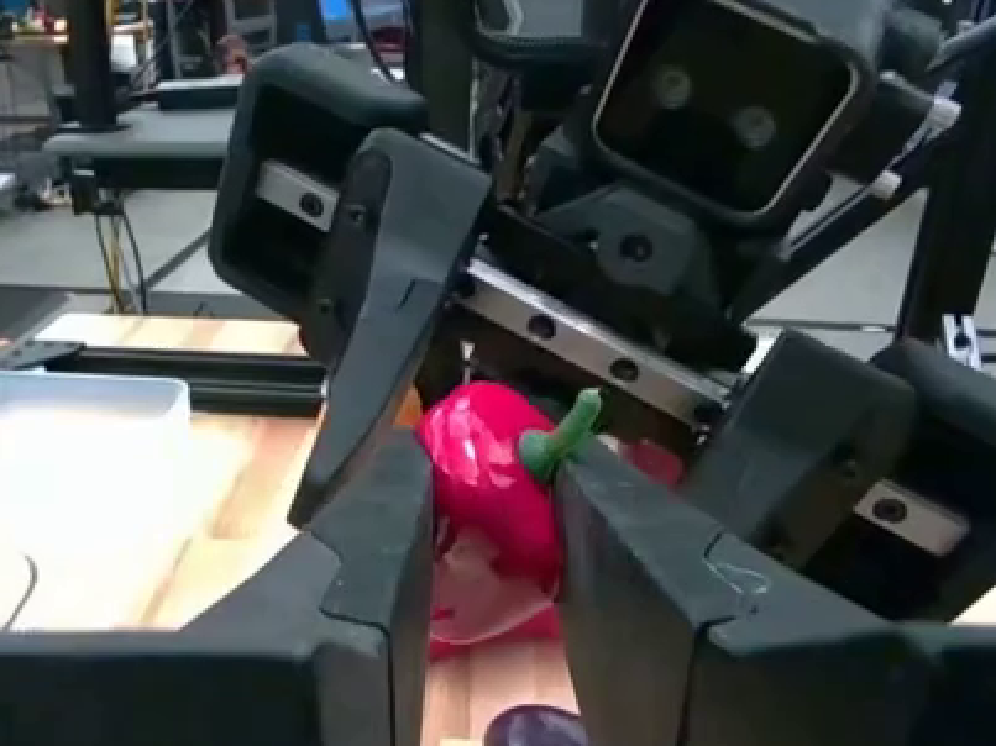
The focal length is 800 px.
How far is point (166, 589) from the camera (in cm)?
46.8
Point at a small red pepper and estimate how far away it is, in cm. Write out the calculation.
Pixel: (495, 448)
Edges: (509, 389), (509, 631)
Size in the image = 631 − 389 = 242 px
Physical size ≈ 3.1 cm
Distance from the camera = focal length × physical size / size in the image = 800 × 3.1 / 242 = 10.2 cm
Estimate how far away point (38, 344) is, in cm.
73.7
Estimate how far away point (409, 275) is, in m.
0.150
